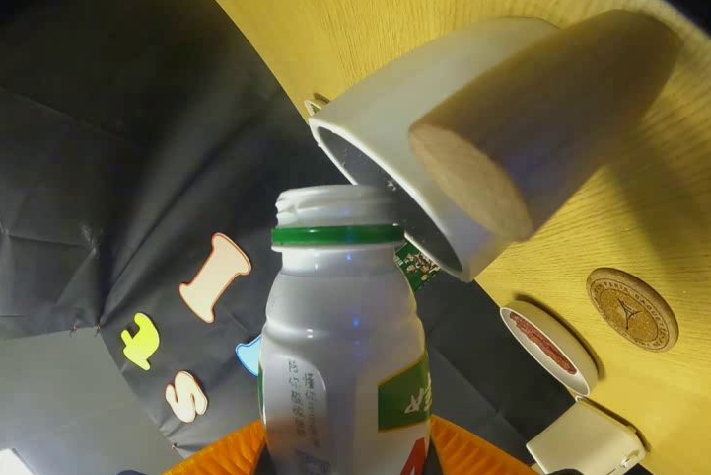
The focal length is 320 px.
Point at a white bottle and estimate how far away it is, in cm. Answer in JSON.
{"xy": [342, 374], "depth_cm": 8.0}
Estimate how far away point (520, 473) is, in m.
0.077
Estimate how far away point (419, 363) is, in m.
0.092
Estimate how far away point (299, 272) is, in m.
0.087
